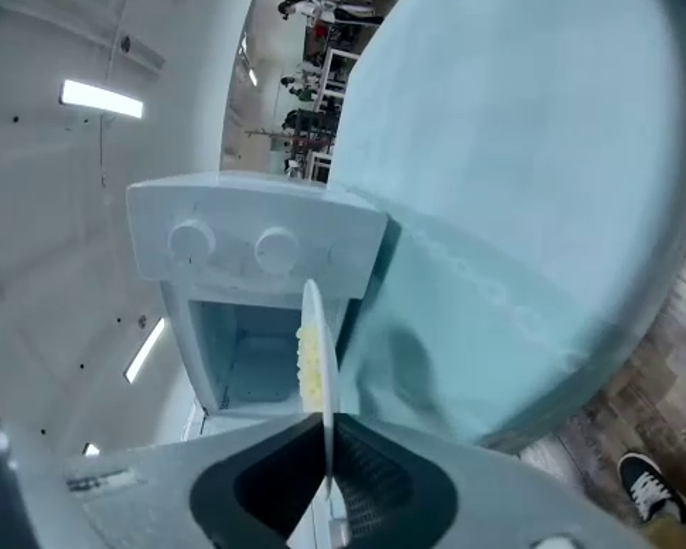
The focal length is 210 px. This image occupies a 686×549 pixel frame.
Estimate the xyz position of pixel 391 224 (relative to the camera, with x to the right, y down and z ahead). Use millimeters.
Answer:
(46, -49, 204)

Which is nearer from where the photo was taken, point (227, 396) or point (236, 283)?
point (236, 283)

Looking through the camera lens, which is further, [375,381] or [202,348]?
[202,348]

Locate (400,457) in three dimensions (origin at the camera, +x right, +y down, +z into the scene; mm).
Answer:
(21, 62, 57)

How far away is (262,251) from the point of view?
0.564ft

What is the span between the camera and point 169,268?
0.168m

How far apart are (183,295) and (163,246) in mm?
83

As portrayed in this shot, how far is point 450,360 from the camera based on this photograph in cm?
10.4

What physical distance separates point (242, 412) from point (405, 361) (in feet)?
1.258

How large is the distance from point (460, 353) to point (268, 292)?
0.173m

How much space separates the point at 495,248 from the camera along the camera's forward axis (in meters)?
0.086

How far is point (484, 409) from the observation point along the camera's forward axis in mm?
76

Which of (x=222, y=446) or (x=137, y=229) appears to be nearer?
(x=222, y=446)

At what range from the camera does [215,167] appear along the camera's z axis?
9.955ft

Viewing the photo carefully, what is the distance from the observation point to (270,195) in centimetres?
16.6

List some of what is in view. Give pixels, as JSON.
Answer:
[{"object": "plate", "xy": [327, 368]}]

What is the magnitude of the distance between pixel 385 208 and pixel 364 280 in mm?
79

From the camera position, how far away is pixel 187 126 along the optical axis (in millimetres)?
2593
